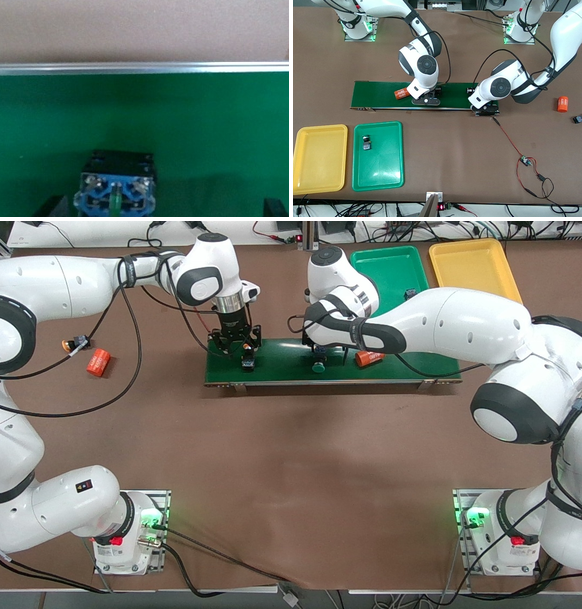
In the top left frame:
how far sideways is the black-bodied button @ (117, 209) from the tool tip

Left by 0.9 in

